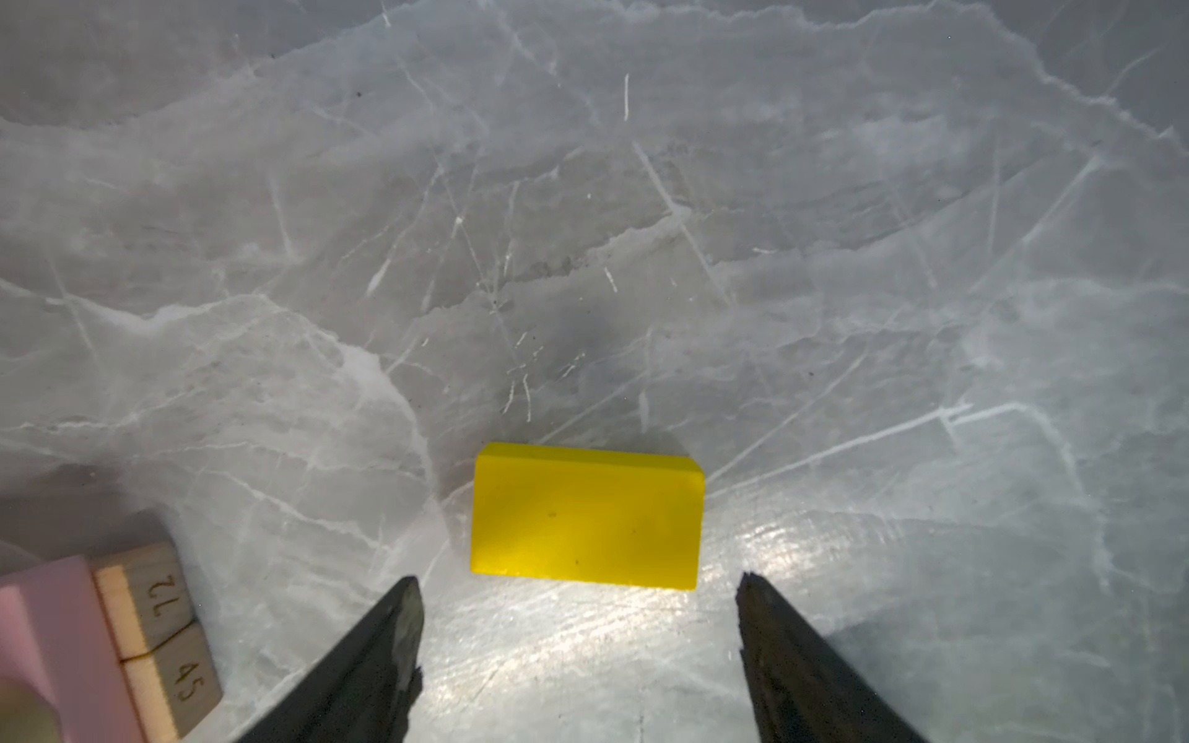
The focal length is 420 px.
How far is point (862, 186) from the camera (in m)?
0.12
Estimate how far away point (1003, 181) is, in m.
0.12
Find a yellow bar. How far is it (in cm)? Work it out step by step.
Location: (579, 514)
Opposite edges: (474, 507), (700, 524)
Apparent size = sqrt((700 - 474)**2 + (524 - 507)**2) = 227 px
Real size ~ 6.0 cm
Distance from the camera = focal length * real size / apparent size = 420 * 6.0 / 227 = 11.1 cm
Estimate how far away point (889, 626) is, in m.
0.12
